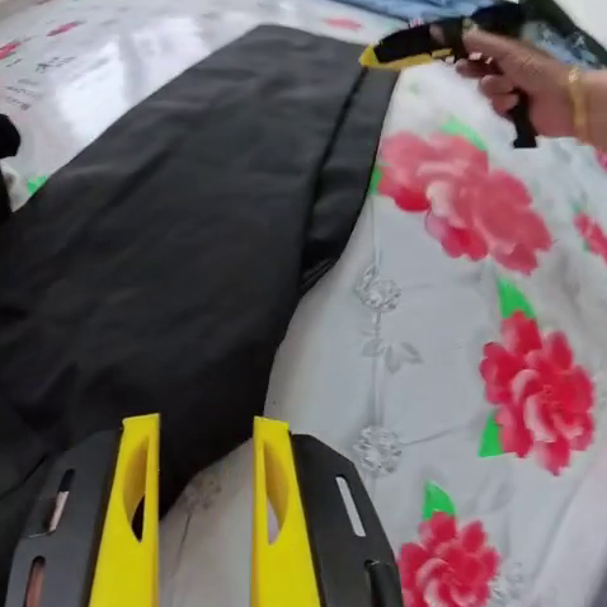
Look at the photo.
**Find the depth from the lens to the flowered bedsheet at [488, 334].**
About 285 millimeters.

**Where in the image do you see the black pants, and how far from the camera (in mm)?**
[145, 271], 260 millimeters

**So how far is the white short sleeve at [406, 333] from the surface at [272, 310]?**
I don't see the white short sleeve anywhere in the frame.

